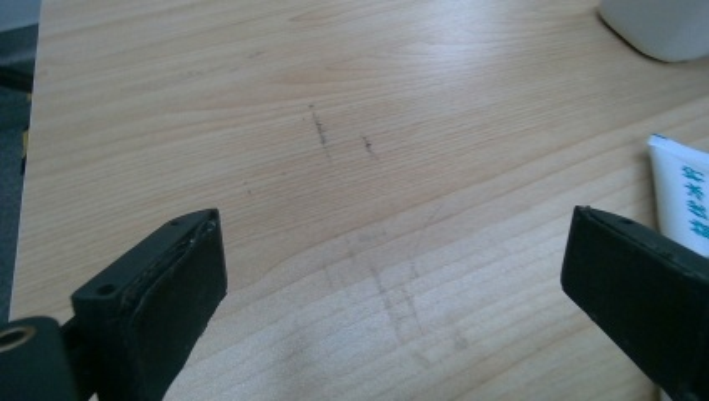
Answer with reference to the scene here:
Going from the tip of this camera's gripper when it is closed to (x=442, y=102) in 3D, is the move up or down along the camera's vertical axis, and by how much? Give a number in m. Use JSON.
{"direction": "up", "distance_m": 0.062}

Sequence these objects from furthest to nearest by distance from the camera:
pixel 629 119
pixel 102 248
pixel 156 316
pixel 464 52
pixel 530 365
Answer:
pixel 464 52
pixel 629 119
pixel 102 248
pixel 530 365
pixel 156 316

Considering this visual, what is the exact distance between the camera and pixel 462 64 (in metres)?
0.217

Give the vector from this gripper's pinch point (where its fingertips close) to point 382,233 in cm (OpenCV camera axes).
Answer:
(0.3, 0.7, 5.1)

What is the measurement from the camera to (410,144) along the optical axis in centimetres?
18.9

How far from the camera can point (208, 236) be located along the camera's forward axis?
0.271 feet

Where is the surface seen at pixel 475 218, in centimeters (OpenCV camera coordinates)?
(5.5, 0.8, 16.6)

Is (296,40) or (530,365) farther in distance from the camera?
(296,40)

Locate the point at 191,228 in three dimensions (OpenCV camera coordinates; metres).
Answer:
(-0.036, 0.006, 0.079)

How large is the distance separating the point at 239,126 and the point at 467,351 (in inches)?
6.16

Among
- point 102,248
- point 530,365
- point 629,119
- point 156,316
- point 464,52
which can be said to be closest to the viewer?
point 156,316

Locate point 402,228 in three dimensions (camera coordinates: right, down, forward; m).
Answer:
(0.021, 0.012, 0.165)

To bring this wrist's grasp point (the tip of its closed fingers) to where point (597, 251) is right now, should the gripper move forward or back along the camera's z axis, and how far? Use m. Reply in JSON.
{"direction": "back", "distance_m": 0.032}

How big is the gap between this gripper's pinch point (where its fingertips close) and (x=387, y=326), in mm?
52

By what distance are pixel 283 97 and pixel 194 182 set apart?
69 millimetres

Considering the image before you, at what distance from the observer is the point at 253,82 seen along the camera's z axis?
0.705 feet

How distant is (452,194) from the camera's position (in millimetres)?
173

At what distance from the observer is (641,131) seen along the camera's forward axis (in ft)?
0.618

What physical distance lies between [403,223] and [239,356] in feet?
0.287

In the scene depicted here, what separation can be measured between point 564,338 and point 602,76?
6.18 inches

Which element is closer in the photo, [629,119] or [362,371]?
[362,371]

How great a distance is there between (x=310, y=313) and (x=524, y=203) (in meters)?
0.110

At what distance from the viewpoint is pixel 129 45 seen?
0.235 meters

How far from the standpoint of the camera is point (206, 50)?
23.0cm

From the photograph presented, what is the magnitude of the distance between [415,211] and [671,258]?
10.7 centimetres

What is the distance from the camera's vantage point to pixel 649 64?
8.36 inches

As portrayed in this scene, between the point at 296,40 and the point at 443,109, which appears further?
the point at 296,40
